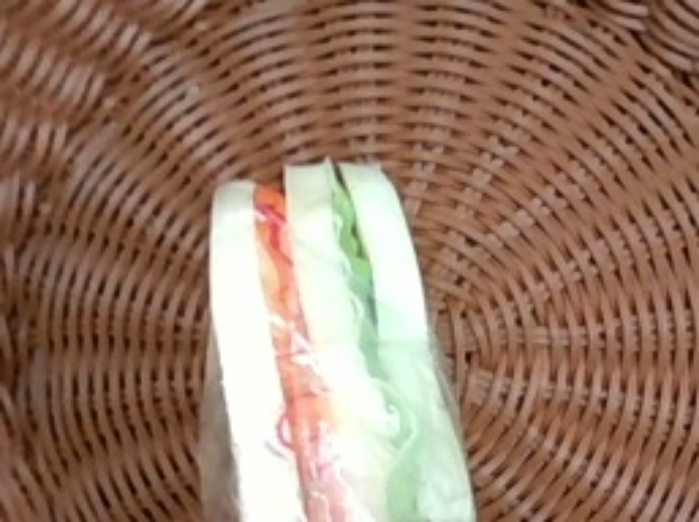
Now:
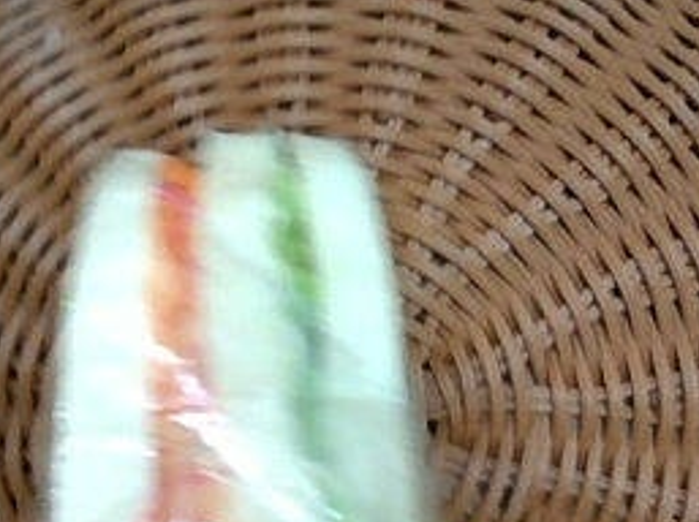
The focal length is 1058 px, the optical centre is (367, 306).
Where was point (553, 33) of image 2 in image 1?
[545, 82]
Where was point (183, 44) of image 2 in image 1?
[288, 96]
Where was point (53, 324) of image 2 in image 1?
[204, 294]
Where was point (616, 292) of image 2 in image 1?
[591, 261]
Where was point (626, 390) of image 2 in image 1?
[600, 327]
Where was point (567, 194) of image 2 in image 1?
[557, 194]
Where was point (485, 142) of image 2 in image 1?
[500, 160]
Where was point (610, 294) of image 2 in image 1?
[588, 262]
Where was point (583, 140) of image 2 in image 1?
[567, 156]
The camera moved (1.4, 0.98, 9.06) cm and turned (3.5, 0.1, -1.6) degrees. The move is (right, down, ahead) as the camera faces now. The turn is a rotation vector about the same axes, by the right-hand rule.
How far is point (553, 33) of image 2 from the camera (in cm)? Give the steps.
Same point in image 1: (545, 82)
Lens distortion: small
Corrected for the turn = (545, 82) rotated by (-3.5, -0.1, 1.6) degrees = (546, 154)
Disparity in y = 154 - 33 = 121 px
Pixels from centre = 154 - 306 = -152 px
Depth = (focal length * move down - pixels from centre * move ahead) / disparity = (1058 * 0.98 - (-152) * 9.06) / 121 = (1036.84 - (-1377.12)) / 121 = 2413.96 / 121 = 20.0 cm
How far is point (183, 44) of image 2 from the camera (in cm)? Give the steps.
Same point in image 1: (288, 96)
Lens distortion: small
Corrected for the turn = (288, 96) rotated by (-3.5, -0.1, 1.6) degrees = (292, 160)
Disparity in y = 160 - 44 = 116 px
Pixels from centre = 160 - 306 = -146 px
Depth = (focal length * move down - pixels from centre * move ahead) / disparity = (1058 * 0.98 - (-146) * 9.06) / 116 = (1036.84 - (-1322.76)) / 116 = 2359.6 / 116 = 20.3 cm
